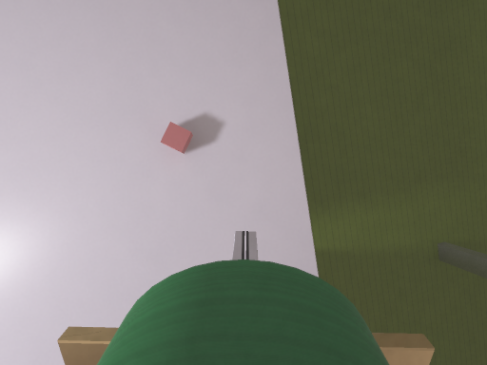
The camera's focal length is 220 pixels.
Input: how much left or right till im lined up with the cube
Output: 9.8 centimetres left.
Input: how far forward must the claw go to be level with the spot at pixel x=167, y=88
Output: 24.4 centimetres.
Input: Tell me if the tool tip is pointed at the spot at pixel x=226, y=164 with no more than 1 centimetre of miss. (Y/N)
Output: N.
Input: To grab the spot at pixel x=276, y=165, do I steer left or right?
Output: Right.
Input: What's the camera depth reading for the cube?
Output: 31.5 centimetres.
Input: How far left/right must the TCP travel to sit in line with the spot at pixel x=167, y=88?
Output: 12.0 centimetres left.
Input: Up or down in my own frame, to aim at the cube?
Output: Up.
